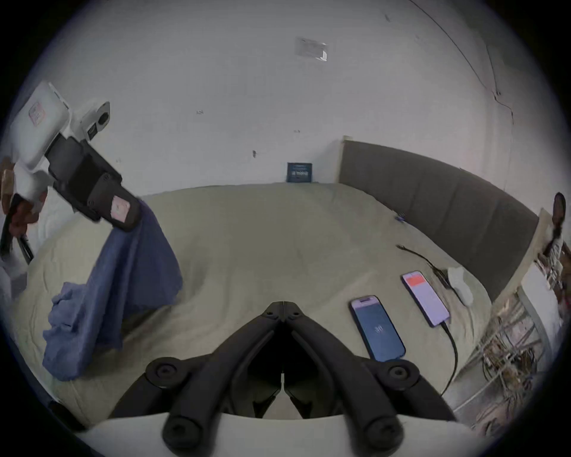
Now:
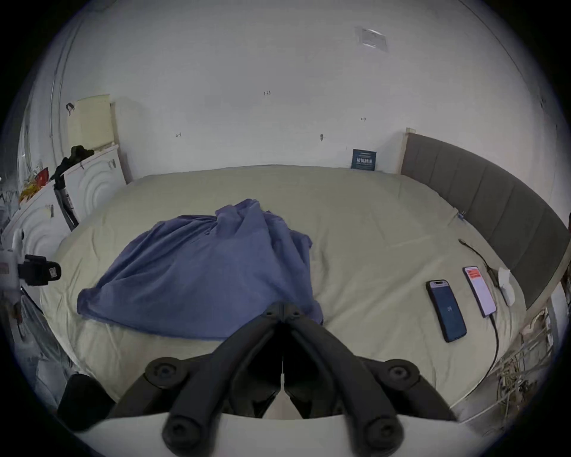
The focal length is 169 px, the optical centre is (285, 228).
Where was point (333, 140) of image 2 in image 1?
[266, 155]
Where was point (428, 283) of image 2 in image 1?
[351, 302]
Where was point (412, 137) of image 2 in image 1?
[349, 144]
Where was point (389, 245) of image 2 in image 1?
[305, 264]
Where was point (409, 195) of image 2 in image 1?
[341, 204]
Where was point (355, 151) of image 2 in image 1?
[290, 164]
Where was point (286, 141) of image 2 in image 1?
[219, 161]
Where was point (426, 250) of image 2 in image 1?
[353, 265]
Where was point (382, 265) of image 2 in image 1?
[293, 290]
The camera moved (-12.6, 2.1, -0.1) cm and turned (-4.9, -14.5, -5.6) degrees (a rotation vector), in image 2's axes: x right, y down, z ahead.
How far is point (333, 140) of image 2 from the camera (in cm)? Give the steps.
Same point in image 1: (266, 155)
Lens distortion: too large to triangulate
Depth ≈ 96.9 cm
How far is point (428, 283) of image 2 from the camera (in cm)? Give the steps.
Same point in image 1: (351, 302)
Lens distortion: too large to triangulate
Depth ≈ 27.9 cm
